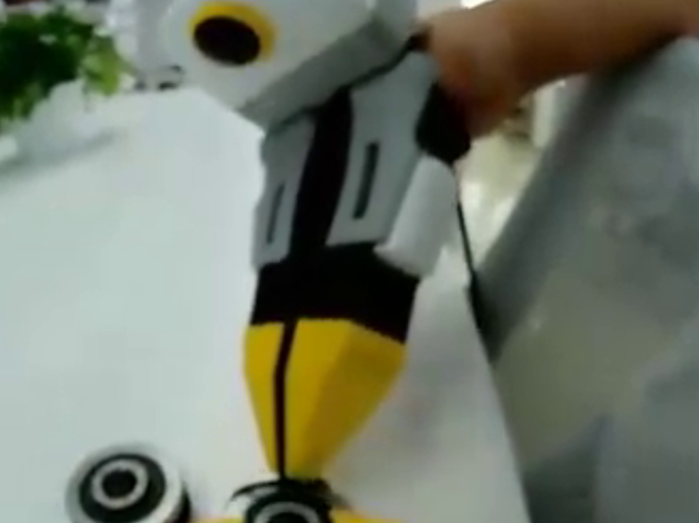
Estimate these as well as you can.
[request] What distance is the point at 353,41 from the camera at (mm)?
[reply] Approx. 129 millimeters
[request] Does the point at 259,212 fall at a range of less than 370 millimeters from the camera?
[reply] Yes
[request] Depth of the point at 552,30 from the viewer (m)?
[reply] Approx. 0.190 meters
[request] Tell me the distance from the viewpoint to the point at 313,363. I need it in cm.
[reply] Approx. 12.1 centimeters
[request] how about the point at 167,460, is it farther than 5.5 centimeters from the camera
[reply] Yes
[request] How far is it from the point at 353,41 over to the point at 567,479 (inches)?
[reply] Approx. 7.7 inches
